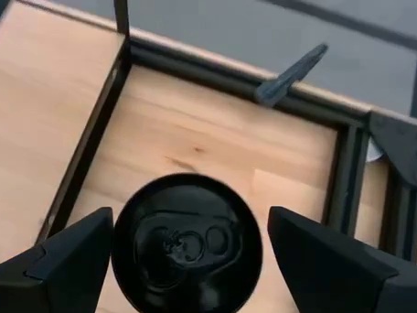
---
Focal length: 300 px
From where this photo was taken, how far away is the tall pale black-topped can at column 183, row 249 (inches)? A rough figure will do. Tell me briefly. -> 4 inches or so.
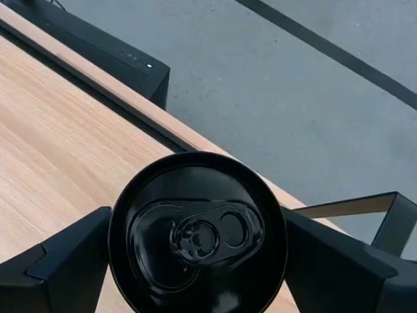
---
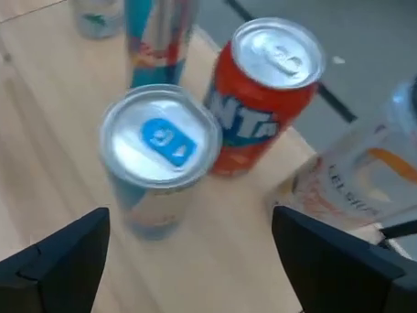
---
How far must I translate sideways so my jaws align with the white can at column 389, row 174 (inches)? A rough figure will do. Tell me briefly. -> Estimate: 4 inches to the right.
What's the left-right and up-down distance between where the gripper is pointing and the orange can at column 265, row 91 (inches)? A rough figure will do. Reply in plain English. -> Needs 2 inches to the right and 1 inch up to point at the orange can at column 265, row 91.
